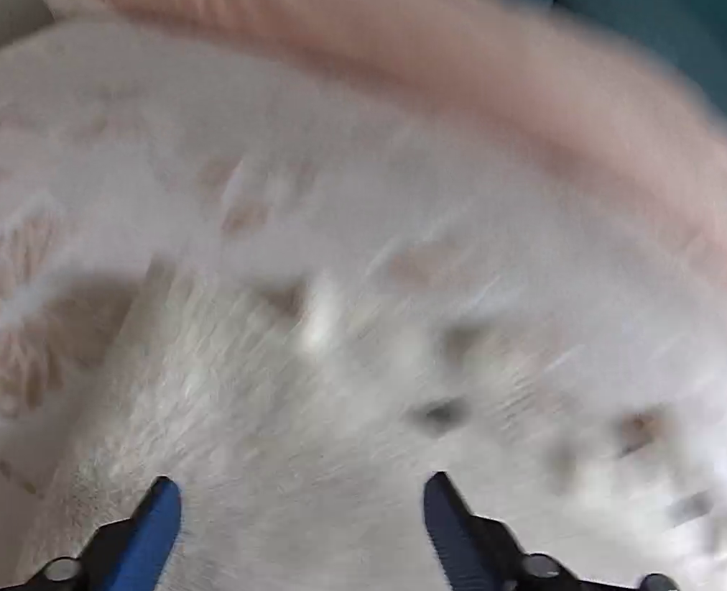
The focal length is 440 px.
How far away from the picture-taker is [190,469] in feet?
0.484

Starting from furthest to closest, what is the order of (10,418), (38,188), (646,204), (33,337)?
(646,204) → (38,188) → (33,337) → (10,418)

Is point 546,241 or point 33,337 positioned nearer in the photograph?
point 33,337

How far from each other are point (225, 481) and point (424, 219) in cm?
23.1

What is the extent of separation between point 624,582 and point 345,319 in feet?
0.727

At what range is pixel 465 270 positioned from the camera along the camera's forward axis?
0.296m

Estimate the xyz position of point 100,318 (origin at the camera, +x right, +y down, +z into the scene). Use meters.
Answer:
(-0.117, 0.007, 0.174)

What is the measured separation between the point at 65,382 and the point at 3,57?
442 millimetres

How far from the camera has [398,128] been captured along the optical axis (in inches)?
16.58

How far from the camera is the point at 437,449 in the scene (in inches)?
7.71

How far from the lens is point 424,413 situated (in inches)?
8.12

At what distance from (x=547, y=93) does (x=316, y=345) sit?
19.49 inches

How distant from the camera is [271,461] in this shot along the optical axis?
16.3 cm

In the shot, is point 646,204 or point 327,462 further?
point 646,204

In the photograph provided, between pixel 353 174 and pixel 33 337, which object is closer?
pixel 33 337

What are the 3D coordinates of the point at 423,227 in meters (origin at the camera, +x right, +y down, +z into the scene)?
(0.043, -0.049, 0.312)

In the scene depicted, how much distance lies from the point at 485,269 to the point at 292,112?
213 millimetres

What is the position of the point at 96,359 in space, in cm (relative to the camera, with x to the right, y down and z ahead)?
(-11.2, 2.4, 16.1)

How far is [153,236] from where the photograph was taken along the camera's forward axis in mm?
217

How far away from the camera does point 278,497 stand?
0.154 metres

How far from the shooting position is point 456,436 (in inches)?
8.04

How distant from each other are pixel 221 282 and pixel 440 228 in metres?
0.171

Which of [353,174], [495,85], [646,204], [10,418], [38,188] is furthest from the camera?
[646,204]
